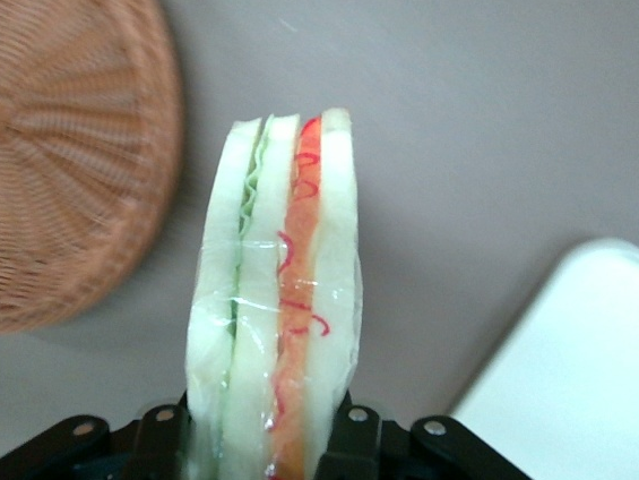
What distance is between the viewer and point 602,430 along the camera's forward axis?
33.4cm

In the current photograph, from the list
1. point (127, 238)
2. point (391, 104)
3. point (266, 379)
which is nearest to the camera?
point (266, 379)

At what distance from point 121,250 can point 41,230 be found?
3.51 inches

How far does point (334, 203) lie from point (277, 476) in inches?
3.06

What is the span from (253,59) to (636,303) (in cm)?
31.3

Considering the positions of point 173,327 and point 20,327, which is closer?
point 20,327

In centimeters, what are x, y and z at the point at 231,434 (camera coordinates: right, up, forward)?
(-2.2, -4.9, 10.9)

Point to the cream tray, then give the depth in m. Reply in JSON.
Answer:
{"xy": [587, 378], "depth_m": 0.325}

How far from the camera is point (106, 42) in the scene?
11.10 inches

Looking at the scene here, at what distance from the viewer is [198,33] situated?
0.948 ft

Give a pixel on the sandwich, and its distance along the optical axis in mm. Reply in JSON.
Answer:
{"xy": [271, 323], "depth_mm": 119}

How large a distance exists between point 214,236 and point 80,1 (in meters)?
0.25

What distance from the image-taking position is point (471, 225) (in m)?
0.31

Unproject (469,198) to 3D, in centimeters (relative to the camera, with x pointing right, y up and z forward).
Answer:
(10.4, 2.9, 30.6)

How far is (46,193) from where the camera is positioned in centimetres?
30.7

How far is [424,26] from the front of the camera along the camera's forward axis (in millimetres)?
283

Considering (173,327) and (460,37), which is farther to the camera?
(173,327)

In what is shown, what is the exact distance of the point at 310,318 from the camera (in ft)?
0.40

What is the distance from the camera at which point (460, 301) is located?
0.32 m

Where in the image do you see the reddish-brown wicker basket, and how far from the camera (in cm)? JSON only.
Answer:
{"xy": [44, 153], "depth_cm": 30.1}
